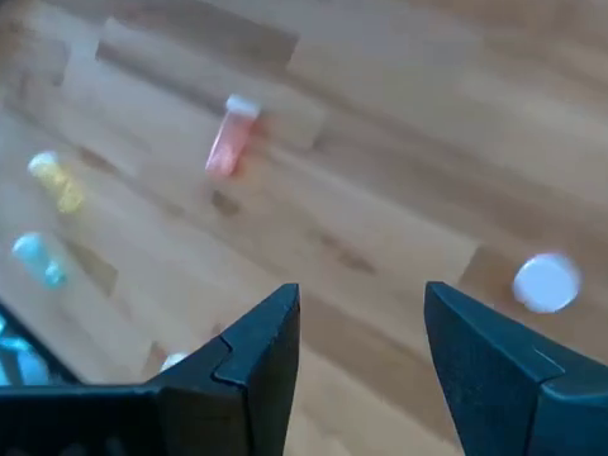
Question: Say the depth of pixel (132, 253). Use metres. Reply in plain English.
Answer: Pixel (132, 253) is at a depth of 0.414 metres.

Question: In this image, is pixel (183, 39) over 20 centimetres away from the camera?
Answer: yes

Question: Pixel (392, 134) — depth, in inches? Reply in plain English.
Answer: Pixel (392, 134) appears at a camera distance of 11.4 inches.

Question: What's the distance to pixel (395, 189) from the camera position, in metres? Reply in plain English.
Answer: Along the camera's viewing axis, pixel (395, 189) is 0.289 metres out.

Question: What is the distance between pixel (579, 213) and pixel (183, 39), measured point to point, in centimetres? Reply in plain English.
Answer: Taking depth into account, pixel (579, 213) and pixel (183, 39) are 35.4 centimetres apart.

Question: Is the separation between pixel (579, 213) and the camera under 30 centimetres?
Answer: yes

